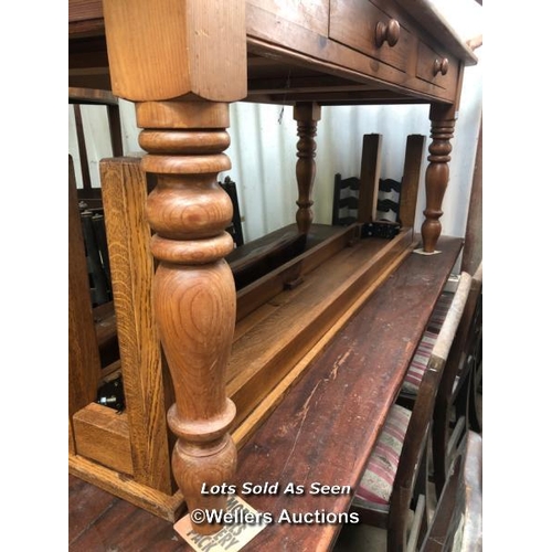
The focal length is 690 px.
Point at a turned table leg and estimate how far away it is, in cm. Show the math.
Location: (193, 287)
Endpoints: (180, 102), (207, 532)
Size in pixels = √((207 − 180)² + (532 − 102)²) = 431 px
Physical size ≈ 58.0 cm
Depth = focal length × physical size / size in pixels = 690 × 58.0 / 431 = 92.9 cm
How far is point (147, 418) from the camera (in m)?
1.057
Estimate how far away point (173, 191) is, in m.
0.916
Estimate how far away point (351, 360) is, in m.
1.348
